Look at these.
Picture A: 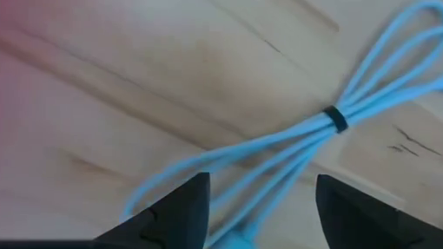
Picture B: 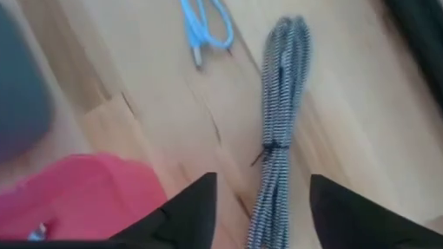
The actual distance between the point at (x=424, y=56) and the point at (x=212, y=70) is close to 13.2 cm.
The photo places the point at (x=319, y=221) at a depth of 9.0 cm.
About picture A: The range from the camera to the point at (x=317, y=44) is 11.1 cm.
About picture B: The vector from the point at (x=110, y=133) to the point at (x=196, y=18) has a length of 9.3 cm.
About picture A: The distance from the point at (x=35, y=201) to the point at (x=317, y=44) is 12.3 cm.
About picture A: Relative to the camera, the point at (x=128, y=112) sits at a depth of 10.6 cm.
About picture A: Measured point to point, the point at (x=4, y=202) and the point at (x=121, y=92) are 5.9 cm apart.
